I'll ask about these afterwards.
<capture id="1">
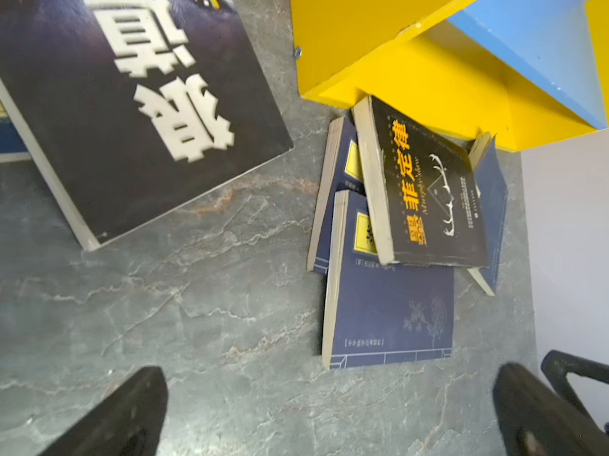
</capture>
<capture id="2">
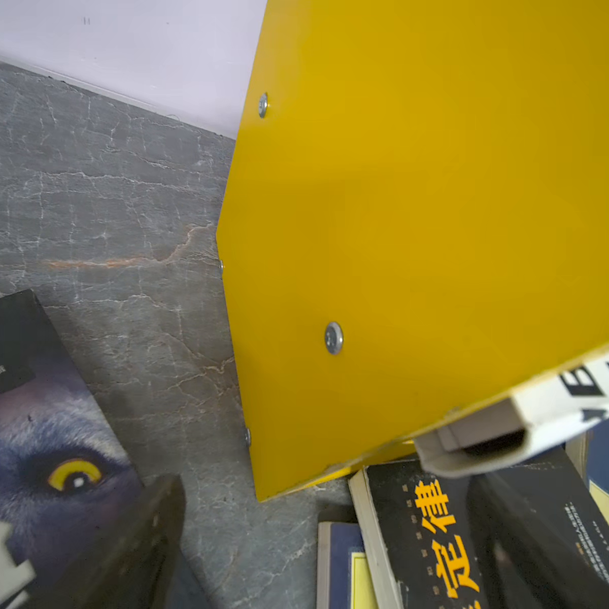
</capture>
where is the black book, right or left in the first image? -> right
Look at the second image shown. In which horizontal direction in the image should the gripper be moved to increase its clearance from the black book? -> left
